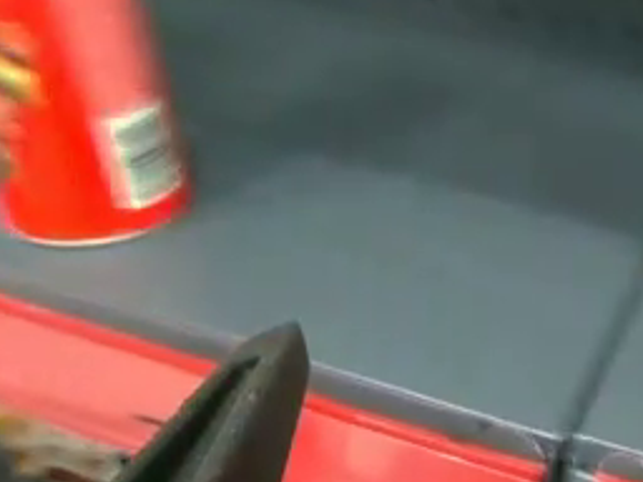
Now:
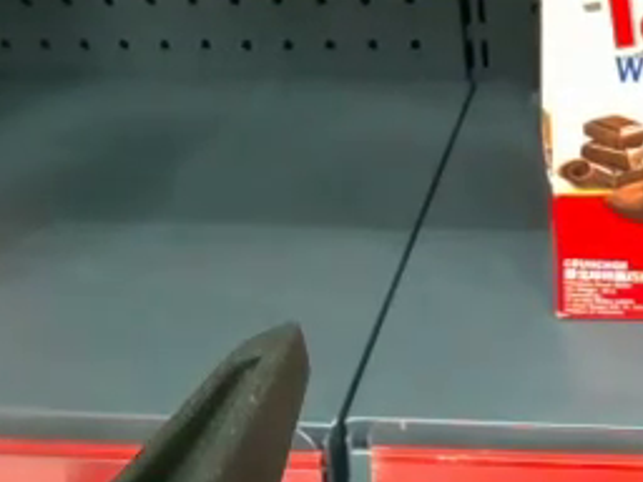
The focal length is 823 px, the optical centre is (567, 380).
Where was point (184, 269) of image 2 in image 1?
[426, 232]
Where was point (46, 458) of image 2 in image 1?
hidden
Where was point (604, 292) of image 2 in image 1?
out of view
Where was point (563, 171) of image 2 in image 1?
out of view
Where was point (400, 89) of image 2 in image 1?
out of view
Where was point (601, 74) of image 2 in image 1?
out of view
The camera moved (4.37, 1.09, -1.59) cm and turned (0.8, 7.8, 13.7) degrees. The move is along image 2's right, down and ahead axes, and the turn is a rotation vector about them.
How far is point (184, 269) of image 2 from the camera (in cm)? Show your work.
In image 1: (426, 232)
Lens distortion: small
Corrected for the turn = (426, 232) rotated by (-0.8, -7.8, -13.7) degrees = (277, 291)
Disparity in x = 277 − 184 = 93 px
Pixels from centre = 277 − 567 = -290 px
Depth = (focal length × move right − pixels from centre × move ahead) ÷ disparity = (823 × 4.37 − (-290) × (-1.59)) ÷ 93 = (3596.51 − 461.1) ÷ 93 = 3135.41 ÷ 93 = 33.7 cm
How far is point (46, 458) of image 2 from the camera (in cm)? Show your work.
In image 1: hidden, so can't triangulate
Depth ≈ 26.2 cm
